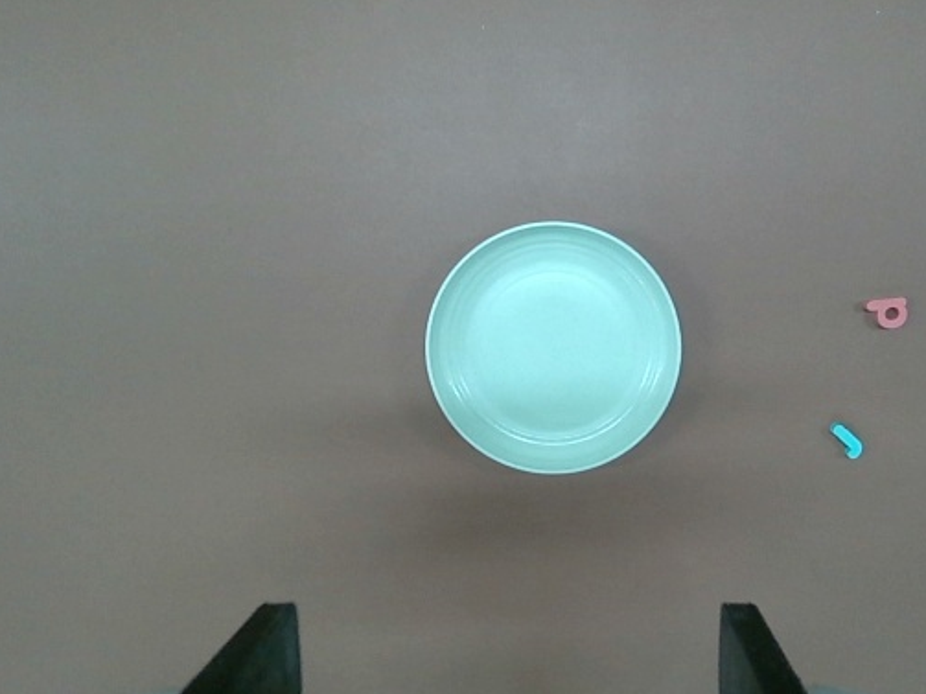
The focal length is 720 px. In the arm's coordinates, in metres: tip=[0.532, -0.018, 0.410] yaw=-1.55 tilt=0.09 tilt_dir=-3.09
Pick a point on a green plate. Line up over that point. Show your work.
Green plate: at (553, 323)
Spot straight below the gripper: (541, 333)
Gap right in the image ~ 0.010 m
Gap up in the image ~ 0.008 m
Image right, in the arm's axes = (cos(yaw), sin(yaw)) = (cos(-1.55), sin(-1.55)) = (0.021, -1.000)
Image up, in the arm's axes = (-sin(yaw), cos(yaw)) = (1.000, 0.021)
Move = gap right * image right + gap up * image up = 0.010 * (0.021, -1.000) + 0.008 * (1.000, 0.021) = (0.008, -0.010) m
Target = tip + move = (0.532, -0.018) + (0.008, -0.010) = (0.540, -0.028) m
Distance to move = sqrt(0.008**2 + (-0.010)**2) = 0.013 m
Lined up to begin with (within 0.02 m)? 0.013 < 0.02, so yes
